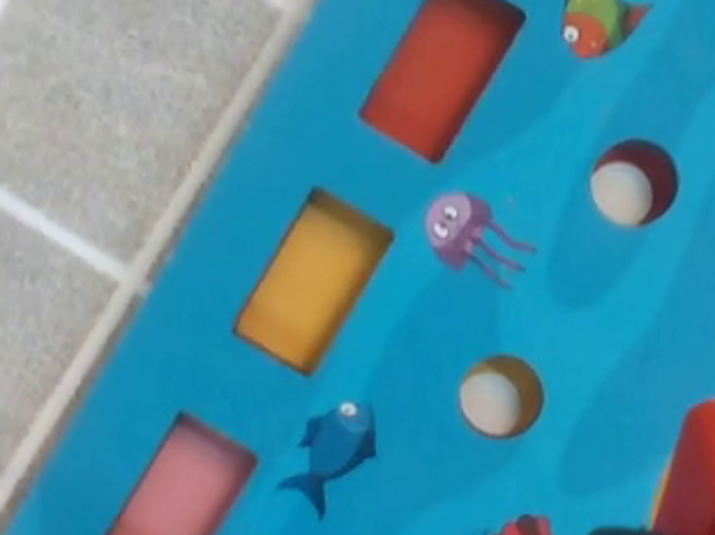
Camera distance of the spot at pixel <178, 91>?
=> 0.223 meters
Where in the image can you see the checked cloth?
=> I don't see a checked cloth.
How far off is the spot at pixel <418, 220> from whoever took this picture?
=> 0.212 meters
